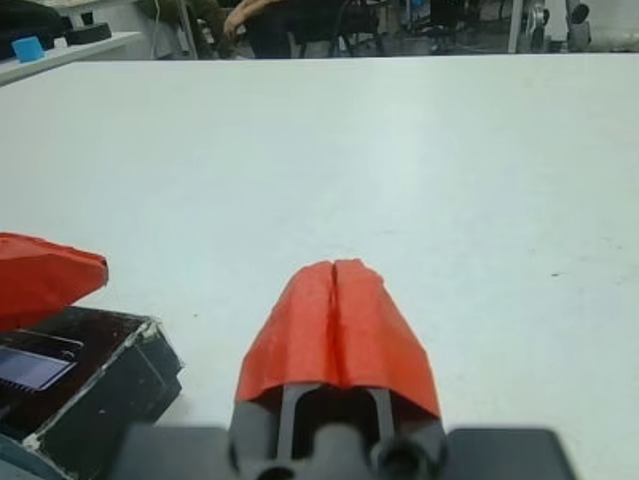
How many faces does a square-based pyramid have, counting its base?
A square-based pyramid has five faces: one square base and four triangles.
Between pixel 348,165 and the box @ 120,404, how far is it, in mm?
254
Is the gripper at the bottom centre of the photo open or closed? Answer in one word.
Closed
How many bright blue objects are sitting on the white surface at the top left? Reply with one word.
One
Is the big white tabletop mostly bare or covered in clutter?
The white tabletop is mostly bare.
